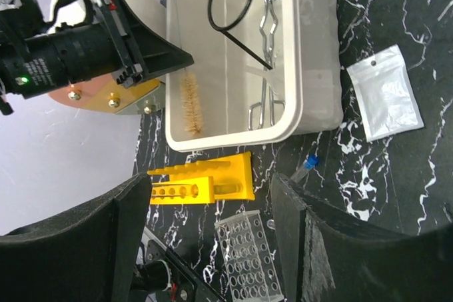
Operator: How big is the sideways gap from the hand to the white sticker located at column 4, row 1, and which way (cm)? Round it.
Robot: left: 18
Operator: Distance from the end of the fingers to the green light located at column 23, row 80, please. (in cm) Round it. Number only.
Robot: 24
